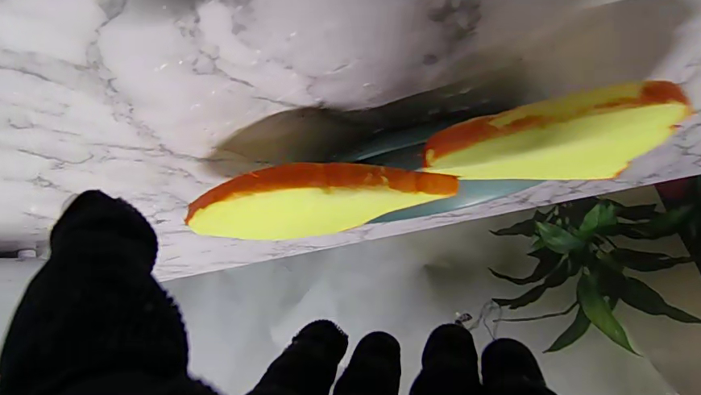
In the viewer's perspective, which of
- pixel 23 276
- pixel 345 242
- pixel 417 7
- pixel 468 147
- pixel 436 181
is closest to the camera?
pixel 417 7

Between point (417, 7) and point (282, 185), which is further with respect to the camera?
point (282, 185)

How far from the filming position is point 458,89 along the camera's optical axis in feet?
0.63

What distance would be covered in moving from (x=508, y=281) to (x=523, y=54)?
67.3 cm

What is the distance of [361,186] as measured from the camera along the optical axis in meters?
0.20

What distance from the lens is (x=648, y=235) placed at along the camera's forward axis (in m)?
0.73

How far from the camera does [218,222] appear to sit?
225 millimetres

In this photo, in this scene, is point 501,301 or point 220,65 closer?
point 220,65

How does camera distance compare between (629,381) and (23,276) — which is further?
(629,381)

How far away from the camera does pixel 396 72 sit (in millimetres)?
172

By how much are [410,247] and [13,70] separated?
776mm

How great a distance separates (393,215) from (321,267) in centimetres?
60.8

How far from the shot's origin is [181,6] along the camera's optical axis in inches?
4.61

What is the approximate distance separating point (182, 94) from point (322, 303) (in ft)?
2.55

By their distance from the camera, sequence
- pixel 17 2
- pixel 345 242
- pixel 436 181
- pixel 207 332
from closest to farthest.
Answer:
pixel 17 2
pixel 436 181
pixel 345 242
pixel 207 332

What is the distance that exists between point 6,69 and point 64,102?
23mm

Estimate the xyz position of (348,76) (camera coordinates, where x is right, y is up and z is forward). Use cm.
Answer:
(-0.1, 4.6, 16.8)

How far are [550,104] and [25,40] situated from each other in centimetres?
16.4

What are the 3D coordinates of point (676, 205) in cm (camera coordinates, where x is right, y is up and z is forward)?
(53.9, -1.2, 73.7)

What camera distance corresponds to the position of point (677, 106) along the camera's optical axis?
148mm

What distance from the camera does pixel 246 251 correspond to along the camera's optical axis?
50.7cm

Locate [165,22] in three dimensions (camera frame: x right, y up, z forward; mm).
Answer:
(-52, 50, 122)

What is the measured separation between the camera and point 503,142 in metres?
0.17
